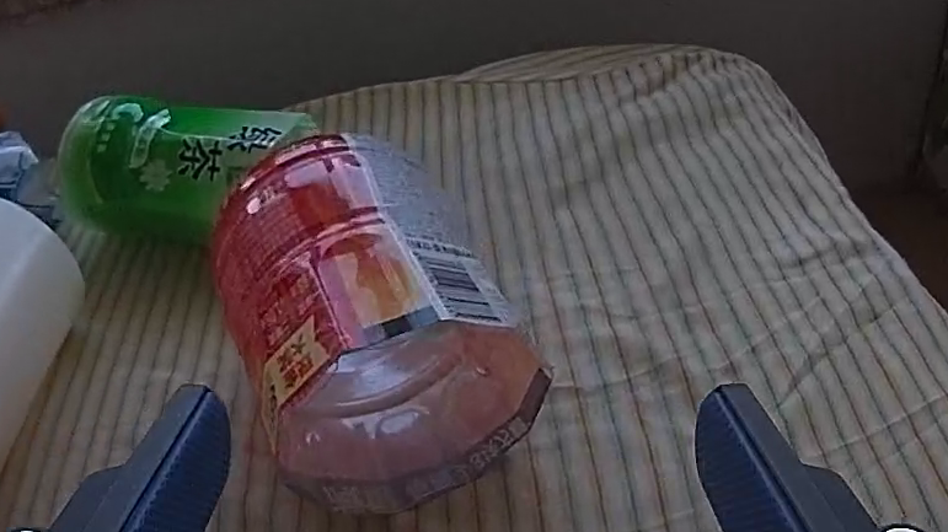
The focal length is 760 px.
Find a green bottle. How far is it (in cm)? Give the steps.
Pixel: (146, 167)
Edges: (177, 241), (190, 107)
Span in pixels = sqrt((190 - 177)**2 + (241 - 107)**2) = 135 px
True span ~ 5.8 cm
Distance from the camera = focal length * true span / span in pixels = 760 * 5.8 / 135 = 32.7 cm
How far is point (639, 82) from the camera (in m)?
0.385
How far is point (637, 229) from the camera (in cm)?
30.8
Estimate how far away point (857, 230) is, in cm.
29.1
